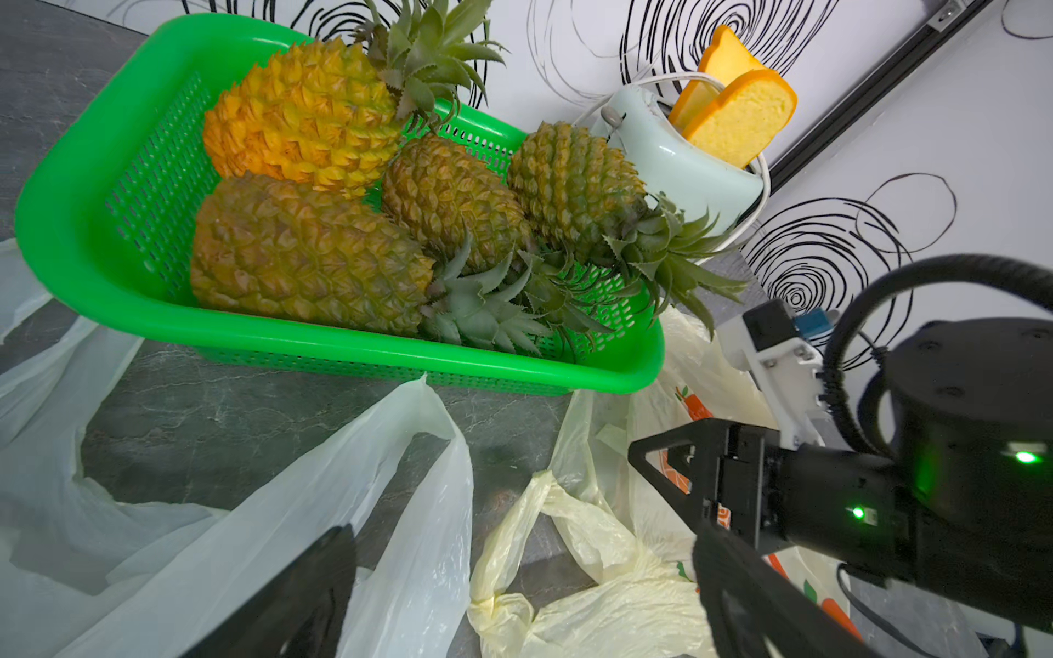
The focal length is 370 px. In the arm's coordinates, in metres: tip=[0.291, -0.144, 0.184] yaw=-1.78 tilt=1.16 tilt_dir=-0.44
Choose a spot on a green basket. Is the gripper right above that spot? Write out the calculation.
Green basket: at (111, 197)
Spot straight below the gripper: (397, 581)
Offset right in the image ≈ -0.179 m
Offset up in the image ≈ 0.144 m
Image right, in the arm's axes = (cos(yaw), sin(yaw)) = (cos(-1.78), sin(-1.78)) = (-0.208, -0.978)
Image up, in the arm's axes = (-sin(yaw), cos(yaw)) = (0.978, -0.208)
Move = offset right * image right + offset up * image up = -0.179 * (-0.208, -0.978) + 0.144 * (0.978, -0.208) = (0.178, 0.145) m
Goal = tip + move = (0.291, -0.144) + (0.178, 0.145) = (0.469, 0.001) m
Length of the move = sqrt(0.178^2 + 0.145^2) = 0.230 m
Lined up (within 0.02 m)? 0.230 >= 0.02, so no
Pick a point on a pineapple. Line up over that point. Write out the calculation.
Pineapple: at (298, 254)
Spot straight below the gripper: (397, 581)
Offset right in the image ≈ -0.092 m
Offset up in the image ≈ 0.132 m
Image right, in the arm's axes = (cos(yaw), sin(yaw)) = (cos(-1.78), sin(-1.78)) = (-0.208, -0.978)
Image up, in the arm's axes = (-sin(yaw), cos(yaw)) = (0.978, -0.208)
Move = offset right * image right + offset up * image up = -0.092 * (-0.208, -0.978) + 0.132 * (0.978, -0.208) = (0.148, 0.063) m
Goal = tip + move = (0.291, -0.144) + (0.148, 0.063) = (0.439, -0.081) m
Length of the move = sqrt(0.148^2 + 0.063^2) = 0.161 m
Already lined up (within 0.02 m)? 0.161 >= 0.02, so no
